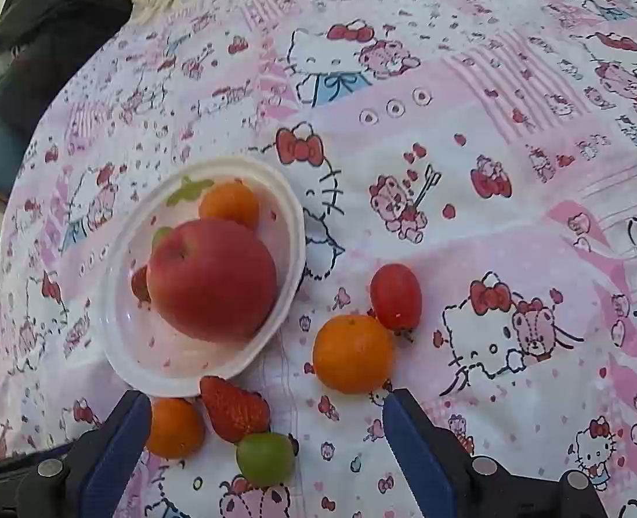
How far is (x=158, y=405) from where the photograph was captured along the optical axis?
0.202 meters

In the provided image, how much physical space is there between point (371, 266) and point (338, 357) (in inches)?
2.52

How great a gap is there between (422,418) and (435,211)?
15.3 centimetres

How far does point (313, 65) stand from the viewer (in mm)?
299

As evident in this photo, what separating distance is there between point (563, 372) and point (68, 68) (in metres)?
1.096

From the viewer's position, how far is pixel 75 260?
0.330 m

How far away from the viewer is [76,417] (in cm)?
23.8

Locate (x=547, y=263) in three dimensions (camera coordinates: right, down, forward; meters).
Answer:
(0.125, -0.001, 0.165)

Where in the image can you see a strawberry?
(235, 408)

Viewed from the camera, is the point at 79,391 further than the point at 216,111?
No

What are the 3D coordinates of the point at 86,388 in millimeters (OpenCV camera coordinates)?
(-198, 109, 247)

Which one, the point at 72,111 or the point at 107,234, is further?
the point at 72,111

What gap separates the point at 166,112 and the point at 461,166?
0.337m

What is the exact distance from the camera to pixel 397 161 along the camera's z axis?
0.761 ft

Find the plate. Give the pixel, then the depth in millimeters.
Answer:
[119,333], 263 millimeters

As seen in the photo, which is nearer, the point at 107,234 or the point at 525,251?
the point at 525,251

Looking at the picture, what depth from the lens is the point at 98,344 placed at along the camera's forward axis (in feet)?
0.877

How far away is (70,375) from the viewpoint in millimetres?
256

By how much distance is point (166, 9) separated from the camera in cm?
68.1

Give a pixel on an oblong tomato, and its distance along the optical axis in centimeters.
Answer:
[395,296], 18.5 centimeters

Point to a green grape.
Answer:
(267,457)
